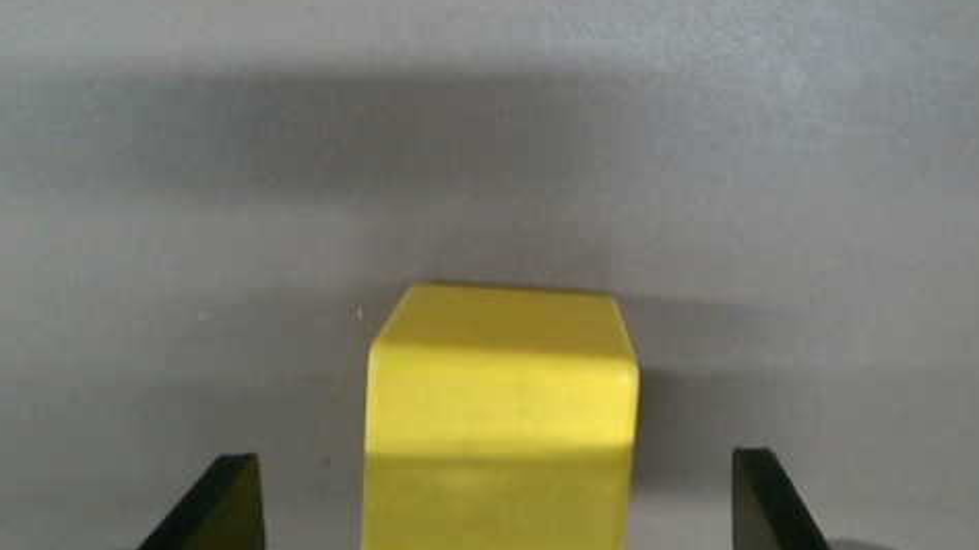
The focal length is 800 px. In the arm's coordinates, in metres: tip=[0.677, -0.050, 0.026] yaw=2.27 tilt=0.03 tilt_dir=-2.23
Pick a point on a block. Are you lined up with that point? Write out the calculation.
Block: at (498, 451)
Going straight down, the gripper lands at: (497, 466)
Gap right in the image ≈ 0.001 m
Gap up in the image ≈ 0.010 m
Image right, in the arm's axes = (cos(yaw), sin(yaw)) = (cos(2.27), sin(2.27)) = (-0.644, 0.765)
Image up, in the arm's axes = (-sin(yaw), cos(yaw)) = (-0.765, -0.644)
Move = gap right * image right + gap up * image up = 0.001 * (-0.644, 0.765) + 0.010 * (-0.765, -0.644) = (-0.008, -0.006) m
Target = tip + move = (0.677, -0.050) + (-0.008, -0.006) = (0.669, -0.056) m
Length of the move = sqrt((-0.008)^2 + (-0.006)^2) = 0.010 m
Lined up (within 0.02 m)? 0.010 < 0.02, so yes
